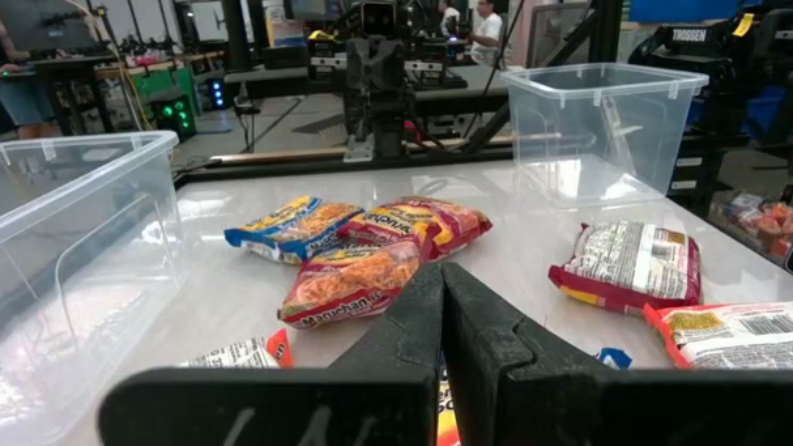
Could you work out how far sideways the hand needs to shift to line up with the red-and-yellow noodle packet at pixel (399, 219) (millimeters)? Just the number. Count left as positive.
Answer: 17
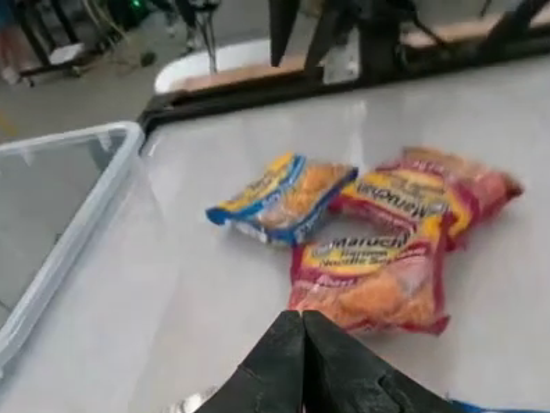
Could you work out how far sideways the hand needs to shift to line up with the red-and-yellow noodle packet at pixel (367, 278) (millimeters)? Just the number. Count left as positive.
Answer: -59
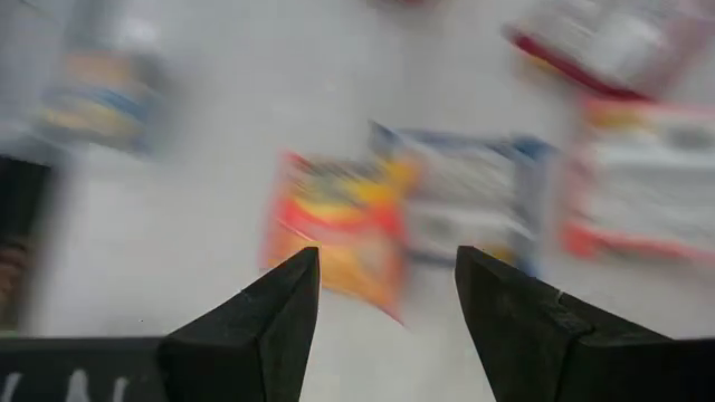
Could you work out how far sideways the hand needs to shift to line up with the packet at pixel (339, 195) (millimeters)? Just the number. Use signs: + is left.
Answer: 27
